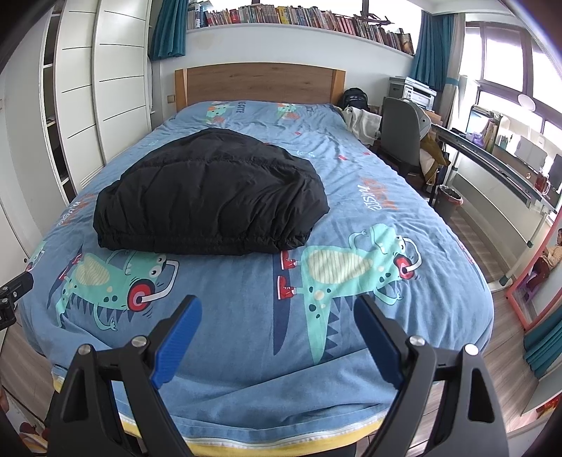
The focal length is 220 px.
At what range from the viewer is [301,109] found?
4.859 feet

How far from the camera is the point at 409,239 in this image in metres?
0.48

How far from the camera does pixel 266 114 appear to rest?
4.609ft

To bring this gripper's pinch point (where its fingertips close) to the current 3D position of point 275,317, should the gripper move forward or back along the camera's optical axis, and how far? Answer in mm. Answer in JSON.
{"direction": "forward", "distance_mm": 203}

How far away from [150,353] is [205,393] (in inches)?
10.88

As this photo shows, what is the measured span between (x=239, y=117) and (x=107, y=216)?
1327mm

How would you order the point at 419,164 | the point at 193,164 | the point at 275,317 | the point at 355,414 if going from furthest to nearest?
the point at 419,164 > the point at 193,164 > the point at 275,317 > the point at 355,414

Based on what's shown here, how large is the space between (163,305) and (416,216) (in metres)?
0.69

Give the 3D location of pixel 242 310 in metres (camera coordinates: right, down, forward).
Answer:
(-0.059, 0.121, 0.337)

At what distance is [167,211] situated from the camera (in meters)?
0.35

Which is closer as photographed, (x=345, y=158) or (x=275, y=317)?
(x=275, y=317)

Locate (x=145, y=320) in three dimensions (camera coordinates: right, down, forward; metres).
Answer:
(-0.232, 0.147, 0.307)

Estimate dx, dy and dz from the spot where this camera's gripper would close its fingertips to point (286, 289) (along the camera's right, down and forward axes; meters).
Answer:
(0.013, 0.055, 0.237)

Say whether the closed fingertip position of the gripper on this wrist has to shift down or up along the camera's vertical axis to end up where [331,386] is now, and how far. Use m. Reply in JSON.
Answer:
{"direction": "down", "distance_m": 0.170}

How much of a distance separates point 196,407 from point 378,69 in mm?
2474

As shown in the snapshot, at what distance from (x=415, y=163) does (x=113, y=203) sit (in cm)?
163.7

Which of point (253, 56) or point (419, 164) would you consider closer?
point (419, 164)

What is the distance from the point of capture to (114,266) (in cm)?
37.5

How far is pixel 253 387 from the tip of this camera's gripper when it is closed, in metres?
0.23

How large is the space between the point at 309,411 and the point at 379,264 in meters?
0.31

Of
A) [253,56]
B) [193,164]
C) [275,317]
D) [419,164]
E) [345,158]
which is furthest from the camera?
[253,56]

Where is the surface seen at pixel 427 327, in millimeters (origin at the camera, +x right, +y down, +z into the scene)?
(284, 171, 310)

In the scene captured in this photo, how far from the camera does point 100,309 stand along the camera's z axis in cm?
29.9

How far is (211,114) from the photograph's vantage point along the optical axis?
1398 millimetres

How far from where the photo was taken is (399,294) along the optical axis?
0.37 metres

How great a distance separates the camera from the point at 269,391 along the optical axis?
246mm

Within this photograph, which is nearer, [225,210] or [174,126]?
[225,210]
